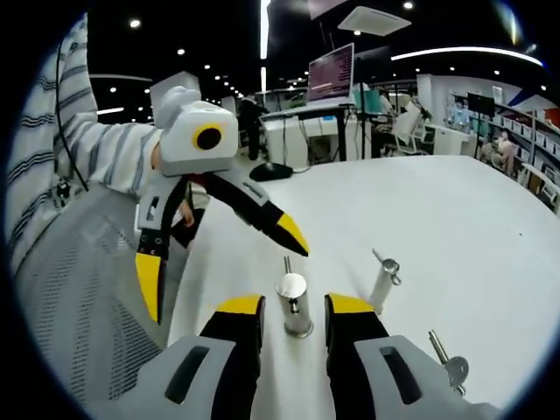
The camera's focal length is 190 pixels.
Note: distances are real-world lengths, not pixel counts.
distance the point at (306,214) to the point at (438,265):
21 cm.
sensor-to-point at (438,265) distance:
16 cm.
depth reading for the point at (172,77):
274 cm.
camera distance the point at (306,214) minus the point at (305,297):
19 cm.
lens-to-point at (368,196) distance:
33 cm.
